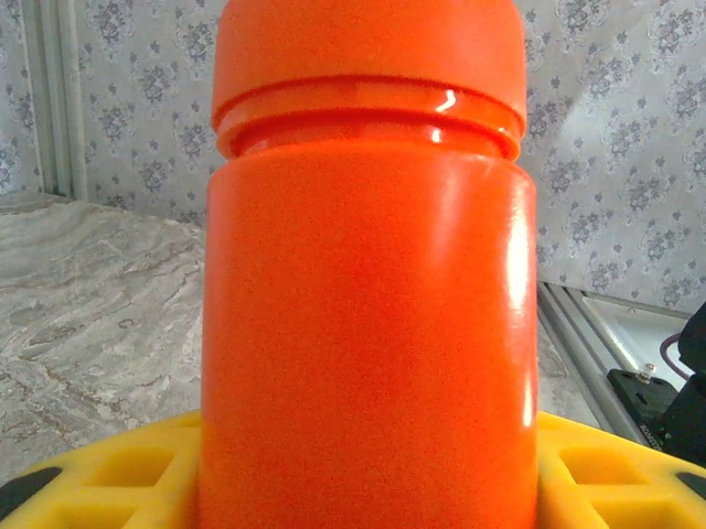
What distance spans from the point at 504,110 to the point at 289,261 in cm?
4.0

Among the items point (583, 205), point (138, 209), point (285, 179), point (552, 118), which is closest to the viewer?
point (285, 179)

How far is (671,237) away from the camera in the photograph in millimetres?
624

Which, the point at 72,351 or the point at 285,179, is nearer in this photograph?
the point at 285,179

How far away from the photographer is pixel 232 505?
0.060 m

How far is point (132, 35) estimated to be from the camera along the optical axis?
0.560 metres

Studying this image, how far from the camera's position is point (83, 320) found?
374 millimetres

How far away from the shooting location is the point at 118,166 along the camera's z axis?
639mm

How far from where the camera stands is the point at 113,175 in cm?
64.6

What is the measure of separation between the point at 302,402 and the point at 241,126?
42 mm

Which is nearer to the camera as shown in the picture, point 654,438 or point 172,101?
point 654,438

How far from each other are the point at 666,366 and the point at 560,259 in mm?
199

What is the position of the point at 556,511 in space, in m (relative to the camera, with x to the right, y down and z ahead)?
(0.027, 0.034, 0.059)

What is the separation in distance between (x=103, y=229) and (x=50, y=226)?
56mm

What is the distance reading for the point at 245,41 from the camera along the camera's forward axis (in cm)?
6.3

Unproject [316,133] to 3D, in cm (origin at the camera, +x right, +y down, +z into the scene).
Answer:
(-0.6, -1.8, 6.1)

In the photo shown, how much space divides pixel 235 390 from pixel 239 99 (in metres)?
0.043

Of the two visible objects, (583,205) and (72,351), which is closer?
(72,351)

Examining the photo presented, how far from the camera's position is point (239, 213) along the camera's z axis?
6.1cm

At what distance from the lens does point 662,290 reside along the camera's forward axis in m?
0.657

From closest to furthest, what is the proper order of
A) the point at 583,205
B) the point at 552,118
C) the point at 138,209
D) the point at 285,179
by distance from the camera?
the point at 285,179, the point at 552,118, the point at 583,205, the point at 138,209

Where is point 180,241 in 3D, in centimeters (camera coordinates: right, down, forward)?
(-22.3, -2.9, 54.1)

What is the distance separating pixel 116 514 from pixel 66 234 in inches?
21.37
